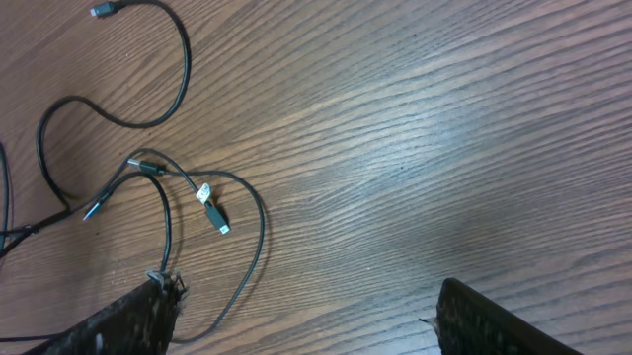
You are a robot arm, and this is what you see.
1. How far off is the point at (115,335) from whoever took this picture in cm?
About 6.3 centimeters.
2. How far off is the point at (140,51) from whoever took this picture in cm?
About 33.4 centimeters.
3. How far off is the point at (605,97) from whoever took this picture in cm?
About 20.2 centimeters.
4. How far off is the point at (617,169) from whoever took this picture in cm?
About 20.1 centimeters.
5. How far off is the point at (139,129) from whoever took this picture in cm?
About 33.7 centimeters.
